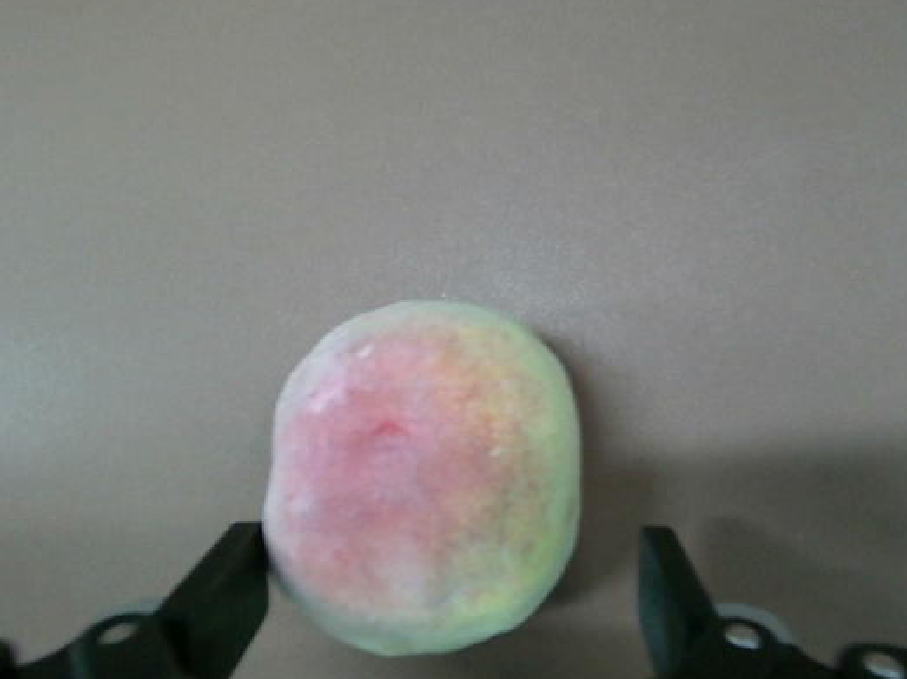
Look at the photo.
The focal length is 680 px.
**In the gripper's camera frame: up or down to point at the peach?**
up

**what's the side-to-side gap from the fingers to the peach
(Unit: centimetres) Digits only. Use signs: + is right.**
-0.5

